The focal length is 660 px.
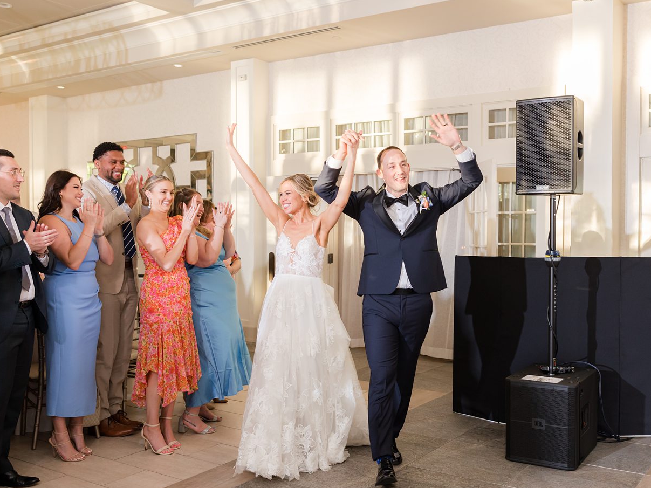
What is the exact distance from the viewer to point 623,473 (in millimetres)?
3485

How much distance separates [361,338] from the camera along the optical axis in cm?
766

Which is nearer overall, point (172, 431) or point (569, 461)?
point (569, 461)

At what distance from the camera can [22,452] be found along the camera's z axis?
3.97 metres

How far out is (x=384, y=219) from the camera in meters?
3.39

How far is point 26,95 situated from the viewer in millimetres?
9919

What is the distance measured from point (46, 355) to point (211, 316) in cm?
102

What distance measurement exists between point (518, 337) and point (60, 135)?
808 cm

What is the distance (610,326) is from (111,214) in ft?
10.5

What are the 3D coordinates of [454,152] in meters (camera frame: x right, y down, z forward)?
(0.66, -0.47, 3.35)

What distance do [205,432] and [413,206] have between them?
2.09 meters

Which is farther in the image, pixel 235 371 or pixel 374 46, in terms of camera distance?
pixel 374 46

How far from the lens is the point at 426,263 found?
3.37 m

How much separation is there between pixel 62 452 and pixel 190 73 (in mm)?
5794

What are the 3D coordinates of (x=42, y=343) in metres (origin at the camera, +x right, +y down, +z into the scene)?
(-1.74, 0.61, 4.13)

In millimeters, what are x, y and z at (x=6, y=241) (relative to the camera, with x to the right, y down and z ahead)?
(-1566, -10, 3310)

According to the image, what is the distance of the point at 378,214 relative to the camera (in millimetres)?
3403

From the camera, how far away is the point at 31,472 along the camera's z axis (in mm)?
3625

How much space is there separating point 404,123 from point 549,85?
1.56m

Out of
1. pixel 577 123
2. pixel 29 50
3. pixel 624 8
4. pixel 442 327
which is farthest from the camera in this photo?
pixel 29 50

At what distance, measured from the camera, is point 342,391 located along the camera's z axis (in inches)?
144

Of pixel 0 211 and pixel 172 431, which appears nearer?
pixel 0 211

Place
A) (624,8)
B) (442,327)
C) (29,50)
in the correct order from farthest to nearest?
(29,50)
(442,327)
(624,8)
